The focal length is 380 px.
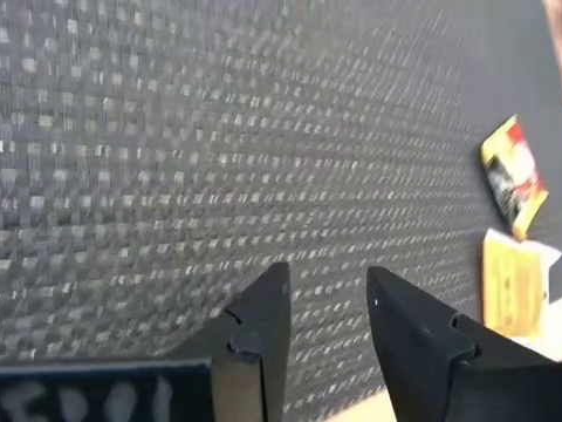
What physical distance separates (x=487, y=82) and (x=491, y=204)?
0.089 meters

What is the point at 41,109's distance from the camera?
9.8cm

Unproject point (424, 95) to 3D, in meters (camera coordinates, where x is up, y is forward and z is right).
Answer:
(0.063, 0.202, 0.078)

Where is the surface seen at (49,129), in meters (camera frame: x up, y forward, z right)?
(0.021, 0.098, -0.058)

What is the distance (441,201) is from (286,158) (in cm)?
9.9

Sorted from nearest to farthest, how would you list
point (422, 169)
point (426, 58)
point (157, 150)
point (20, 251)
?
point (20, 251) → point (157, 150) → point (422, 169) → point (426, 58)

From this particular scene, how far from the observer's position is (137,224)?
10.6 cm

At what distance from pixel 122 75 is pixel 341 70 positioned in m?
0.093

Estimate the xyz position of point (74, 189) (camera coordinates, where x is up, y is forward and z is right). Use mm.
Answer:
(6, 99, -53)

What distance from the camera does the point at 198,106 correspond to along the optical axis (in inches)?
4.84

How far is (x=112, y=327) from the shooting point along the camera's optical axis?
9.8 cm

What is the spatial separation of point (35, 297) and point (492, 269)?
8.31 inches

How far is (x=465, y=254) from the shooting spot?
0.650ft

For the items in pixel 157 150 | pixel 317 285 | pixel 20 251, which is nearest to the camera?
pixel 20 251

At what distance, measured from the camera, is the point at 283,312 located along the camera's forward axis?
0.272ft

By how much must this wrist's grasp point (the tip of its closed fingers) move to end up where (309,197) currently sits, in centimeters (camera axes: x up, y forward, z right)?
(2.5, 3.4, -0.5)

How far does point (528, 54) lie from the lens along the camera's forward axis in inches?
12.11

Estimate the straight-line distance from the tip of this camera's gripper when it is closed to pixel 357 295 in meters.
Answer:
0.044

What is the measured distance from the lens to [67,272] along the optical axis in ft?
0.311

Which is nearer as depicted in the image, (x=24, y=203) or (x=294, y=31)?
(x=24, y=203)

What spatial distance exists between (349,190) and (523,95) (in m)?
0.223

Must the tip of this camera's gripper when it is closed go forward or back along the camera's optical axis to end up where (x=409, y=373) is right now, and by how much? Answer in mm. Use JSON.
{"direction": "back", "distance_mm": 33}

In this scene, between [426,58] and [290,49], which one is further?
[426,58]

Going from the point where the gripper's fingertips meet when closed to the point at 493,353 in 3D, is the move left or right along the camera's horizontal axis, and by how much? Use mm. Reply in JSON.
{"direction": "right", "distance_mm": 19}

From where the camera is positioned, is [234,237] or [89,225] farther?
[234,237]

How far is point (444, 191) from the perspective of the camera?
19.6 centimetres

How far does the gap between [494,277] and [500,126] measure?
10.8 centimetres
